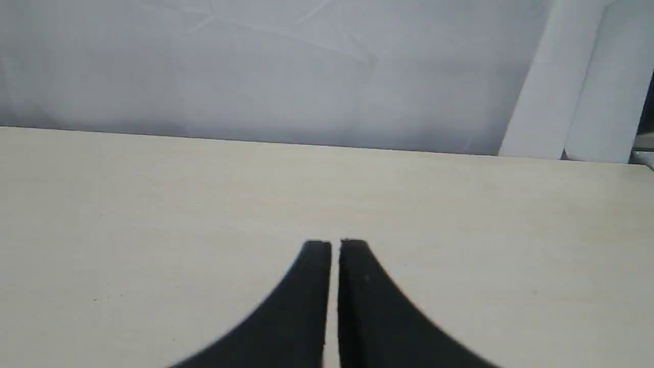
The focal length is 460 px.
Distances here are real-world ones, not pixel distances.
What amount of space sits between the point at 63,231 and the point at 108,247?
0.062 meters

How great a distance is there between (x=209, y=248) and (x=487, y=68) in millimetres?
479

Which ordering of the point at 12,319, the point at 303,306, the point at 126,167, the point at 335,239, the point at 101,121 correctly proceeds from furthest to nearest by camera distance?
1. the point at 101,121
2. the point at 126,167
3. the point at 335,239
4. the point at 12,319
5. the point at 303,306

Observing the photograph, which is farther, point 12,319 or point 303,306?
point 12,319

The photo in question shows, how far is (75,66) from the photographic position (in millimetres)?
708

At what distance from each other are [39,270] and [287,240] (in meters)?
0.244

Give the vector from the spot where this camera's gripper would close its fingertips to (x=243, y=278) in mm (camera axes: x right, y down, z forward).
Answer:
(-85, 78, 333)

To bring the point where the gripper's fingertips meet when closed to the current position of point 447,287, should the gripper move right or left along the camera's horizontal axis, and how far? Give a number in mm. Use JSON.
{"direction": "right", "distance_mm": 119}

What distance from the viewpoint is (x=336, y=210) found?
22.48 inches

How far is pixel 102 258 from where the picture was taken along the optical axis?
18.28 inches

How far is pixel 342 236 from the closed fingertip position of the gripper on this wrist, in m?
0.405

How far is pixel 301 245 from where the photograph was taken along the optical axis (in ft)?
1.657

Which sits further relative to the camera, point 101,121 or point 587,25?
point 101,121

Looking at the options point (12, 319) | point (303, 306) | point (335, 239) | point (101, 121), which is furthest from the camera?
point (101, 121)

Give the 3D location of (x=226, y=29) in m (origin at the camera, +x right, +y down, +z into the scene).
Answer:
(-0.148, -0.210, 0.674)

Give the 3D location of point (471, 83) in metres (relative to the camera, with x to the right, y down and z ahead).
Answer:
(0.220, -0.136, 0.701)

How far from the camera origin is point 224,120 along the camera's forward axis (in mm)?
745

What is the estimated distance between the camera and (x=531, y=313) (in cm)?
44.1

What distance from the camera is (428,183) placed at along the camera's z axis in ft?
2.123

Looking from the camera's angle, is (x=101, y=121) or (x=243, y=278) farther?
(x=101, y=121)

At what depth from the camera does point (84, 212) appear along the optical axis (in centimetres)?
53.2

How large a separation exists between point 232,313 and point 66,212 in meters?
0.258

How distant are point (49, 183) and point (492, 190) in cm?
58.7

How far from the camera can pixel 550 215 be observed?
0.596 m

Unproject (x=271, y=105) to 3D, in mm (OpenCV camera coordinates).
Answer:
(-89, -108, 730)

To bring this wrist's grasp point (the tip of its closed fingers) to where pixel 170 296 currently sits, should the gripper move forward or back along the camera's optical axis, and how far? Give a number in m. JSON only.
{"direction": "forward", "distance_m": 0.305}

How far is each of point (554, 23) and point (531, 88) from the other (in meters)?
0.097
